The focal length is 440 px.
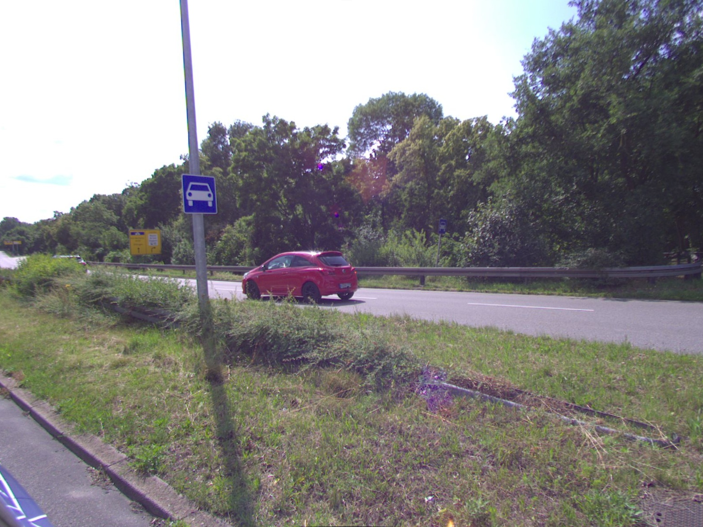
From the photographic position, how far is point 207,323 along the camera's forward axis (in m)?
6.48

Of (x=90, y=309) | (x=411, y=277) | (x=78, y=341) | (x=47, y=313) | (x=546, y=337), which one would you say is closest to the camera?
(x=546, y=337)

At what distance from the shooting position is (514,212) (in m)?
16.3

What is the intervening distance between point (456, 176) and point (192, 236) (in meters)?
27.2

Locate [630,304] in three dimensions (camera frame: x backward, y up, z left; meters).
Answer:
(-10.94, -1.00, -6.93)

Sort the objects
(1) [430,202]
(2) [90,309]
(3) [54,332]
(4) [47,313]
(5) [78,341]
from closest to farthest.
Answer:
1. (5) [78,341]
2. (3) [54,332]
3. (2) [90,309]
4. (4) [47,313]
5. (1) [430,202]

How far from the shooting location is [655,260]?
14.7 m

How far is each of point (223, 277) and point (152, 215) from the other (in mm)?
56775

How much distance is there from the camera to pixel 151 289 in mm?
7575

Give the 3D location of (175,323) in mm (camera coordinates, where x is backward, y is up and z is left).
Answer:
(-7173, -963, 2895)

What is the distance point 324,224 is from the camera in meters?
25.7

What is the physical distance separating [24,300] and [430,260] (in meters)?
14.9

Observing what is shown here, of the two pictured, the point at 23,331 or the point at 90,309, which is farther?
the point at 90,309

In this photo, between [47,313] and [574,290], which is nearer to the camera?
[47,313]

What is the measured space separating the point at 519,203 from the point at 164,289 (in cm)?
1283

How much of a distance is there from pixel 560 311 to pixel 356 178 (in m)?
19.2

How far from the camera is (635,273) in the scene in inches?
510

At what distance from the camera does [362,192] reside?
4998 centimetres

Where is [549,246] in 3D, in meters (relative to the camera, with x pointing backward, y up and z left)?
(-17.51, 0.68, -7.89)

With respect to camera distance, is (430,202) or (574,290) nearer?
(574,290)

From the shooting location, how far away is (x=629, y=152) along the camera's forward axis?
14770 mm

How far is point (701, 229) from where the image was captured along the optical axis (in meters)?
35.2

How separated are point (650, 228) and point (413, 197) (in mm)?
26303
